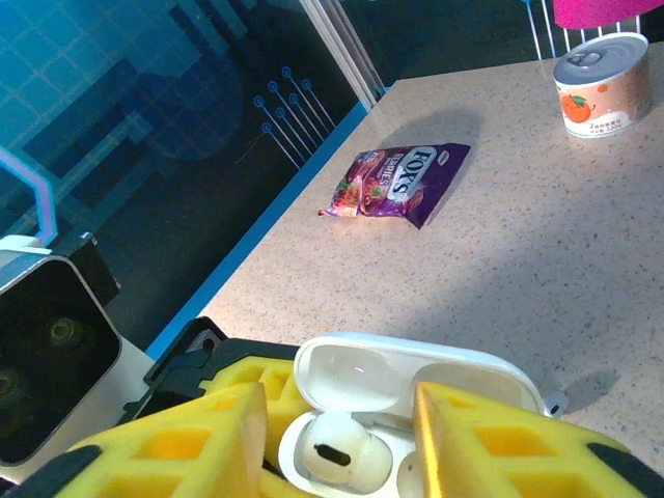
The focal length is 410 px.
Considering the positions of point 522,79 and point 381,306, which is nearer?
point 381,306

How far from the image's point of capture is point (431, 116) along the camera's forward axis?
591mm

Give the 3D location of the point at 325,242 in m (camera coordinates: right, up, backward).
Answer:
(-0.011, 0.014, -0.539)

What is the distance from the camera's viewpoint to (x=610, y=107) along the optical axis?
37.2 centimetres

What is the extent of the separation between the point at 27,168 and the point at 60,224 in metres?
0.077

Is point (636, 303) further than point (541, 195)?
No

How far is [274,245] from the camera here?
603 mm

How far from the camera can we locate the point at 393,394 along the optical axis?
0.317 feet

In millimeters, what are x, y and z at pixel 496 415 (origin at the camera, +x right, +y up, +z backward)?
(29, -29, -73)

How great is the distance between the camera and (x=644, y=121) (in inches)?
14.91

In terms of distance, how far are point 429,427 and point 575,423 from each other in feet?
0.771

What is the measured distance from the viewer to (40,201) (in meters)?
0.515

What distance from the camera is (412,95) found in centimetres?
66.6

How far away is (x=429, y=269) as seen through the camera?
0.411m

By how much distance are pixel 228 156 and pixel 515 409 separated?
2.100 ft

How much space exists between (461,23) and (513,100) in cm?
15.1

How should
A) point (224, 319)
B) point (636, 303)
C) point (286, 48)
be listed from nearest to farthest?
1. point (636, 303)
2. point (224, 319)
3. point (286, 48)
